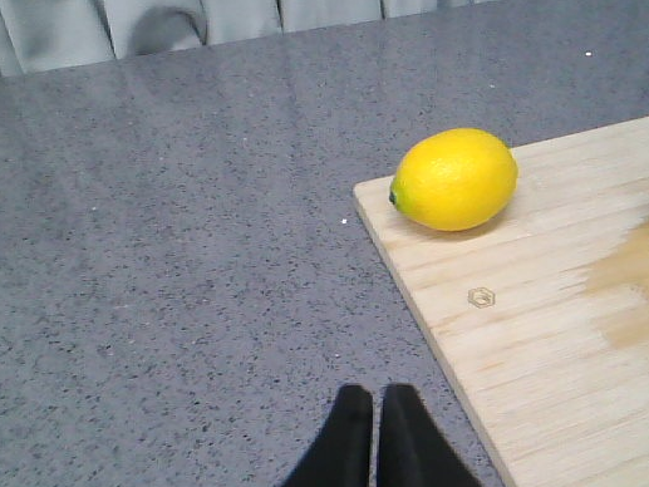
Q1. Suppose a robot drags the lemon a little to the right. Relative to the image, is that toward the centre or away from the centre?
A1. away from the centre

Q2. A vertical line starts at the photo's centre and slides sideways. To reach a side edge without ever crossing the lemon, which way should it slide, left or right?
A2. left

